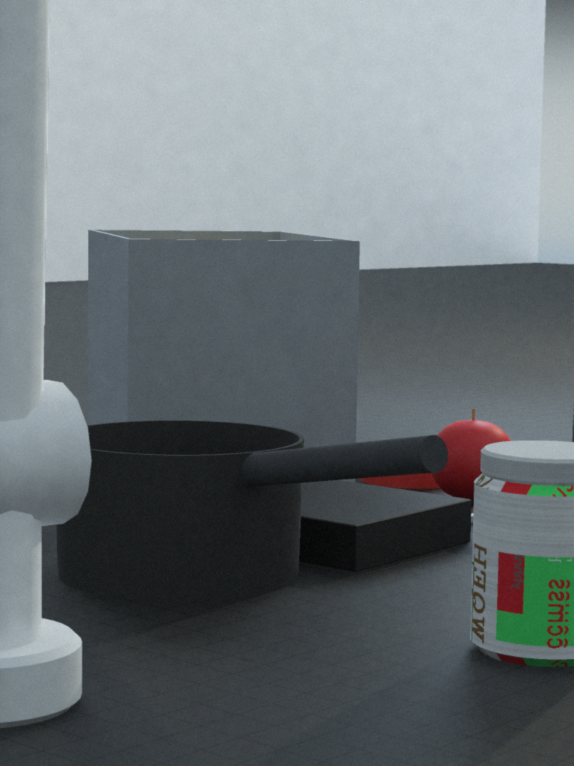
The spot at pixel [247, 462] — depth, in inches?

~44.5 in.

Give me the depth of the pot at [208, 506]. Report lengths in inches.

~44.4 in.

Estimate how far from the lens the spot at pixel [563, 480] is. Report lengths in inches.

~38.5 in.

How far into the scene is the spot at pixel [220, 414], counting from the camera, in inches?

~59.4 in.

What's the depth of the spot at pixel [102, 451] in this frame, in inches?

~44.6 in.

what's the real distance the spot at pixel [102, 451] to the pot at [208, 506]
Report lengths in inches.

~3.0 in.

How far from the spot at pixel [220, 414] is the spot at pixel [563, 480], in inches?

~22.5 in.

